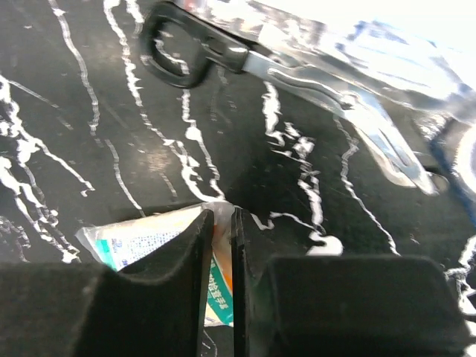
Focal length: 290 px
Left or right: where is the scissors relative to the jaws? Right.
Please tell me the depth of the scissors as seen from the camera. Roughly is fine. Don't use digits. Twelve centimetres.
